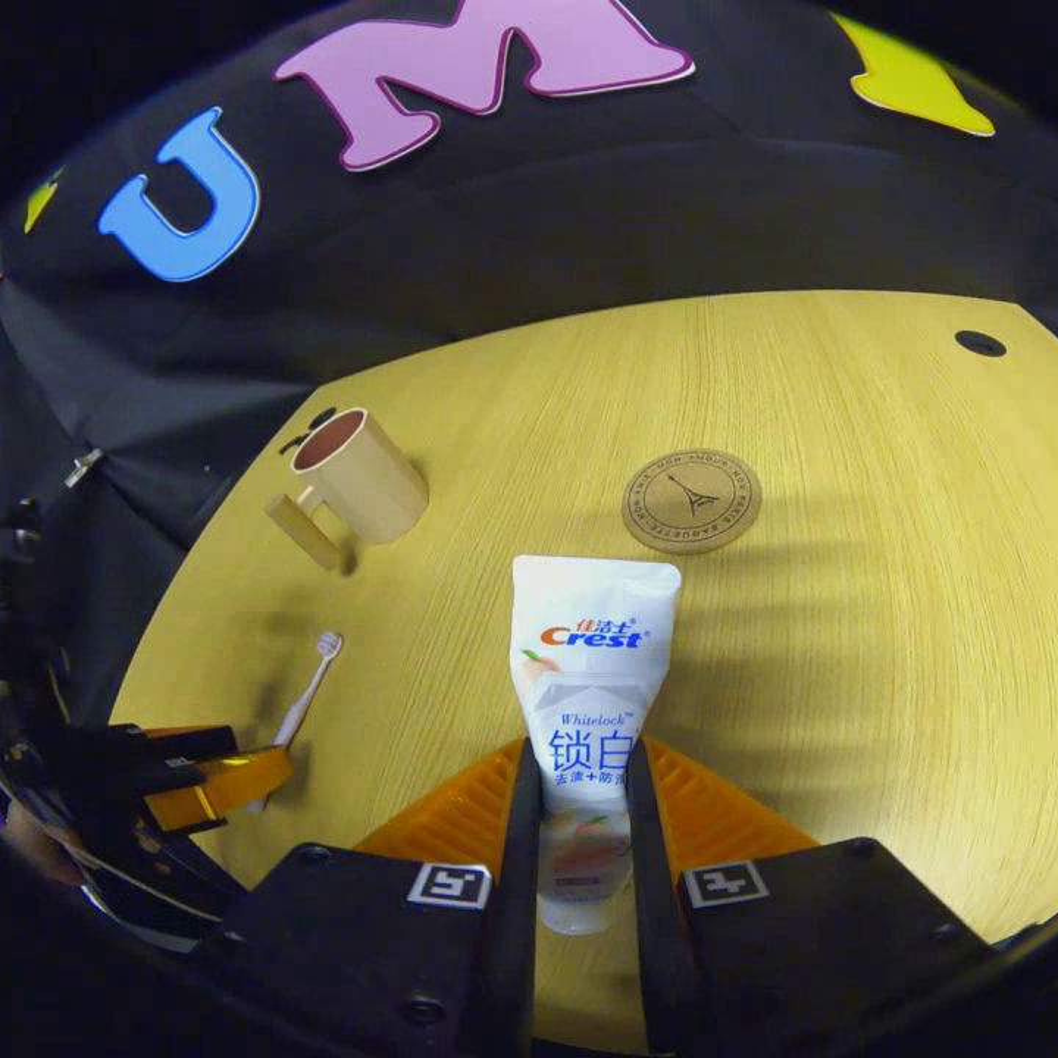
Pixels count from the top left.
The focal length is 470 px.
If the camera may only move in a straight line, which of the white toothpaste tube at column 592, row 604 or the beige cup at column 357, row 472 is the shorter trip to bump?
The white toothpaste tube.
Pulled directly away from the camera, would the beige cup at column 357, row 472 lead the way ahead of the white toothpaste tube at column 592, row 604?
Yes.
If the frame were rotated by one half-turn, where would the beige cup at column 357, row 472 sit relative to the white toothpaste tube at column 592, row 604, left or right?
Right.
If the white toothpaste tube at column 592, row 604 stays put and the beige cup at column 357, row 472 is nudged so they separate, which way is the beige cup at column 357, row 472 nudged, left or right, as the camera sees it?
Left.
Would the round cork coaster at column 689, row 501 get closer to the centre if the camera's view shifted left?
No.
